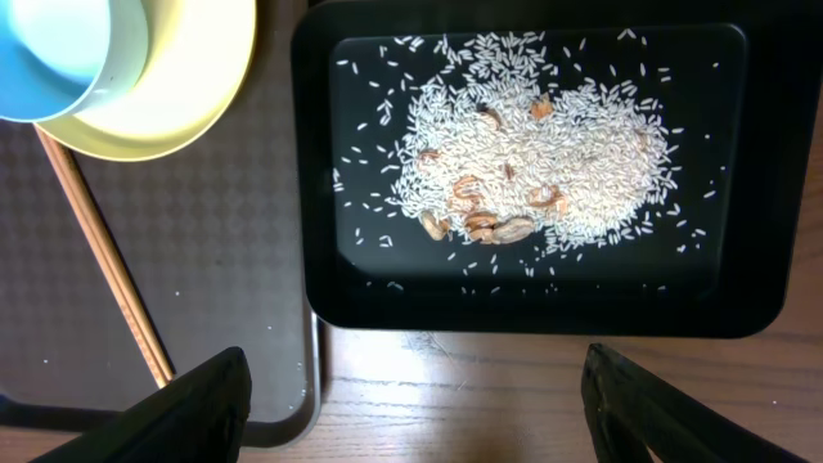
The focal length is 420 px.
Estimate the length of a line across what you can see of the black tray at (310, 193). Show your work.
Actual size ≈ 27.6 cm
Edge pixels: (298, 169), (805, 169)
Size in the image = 805 - 298 = 507 px
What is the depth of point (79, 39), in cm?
27.5
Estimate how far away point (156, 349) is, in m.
0.314
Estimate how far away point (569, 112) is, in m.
0.254
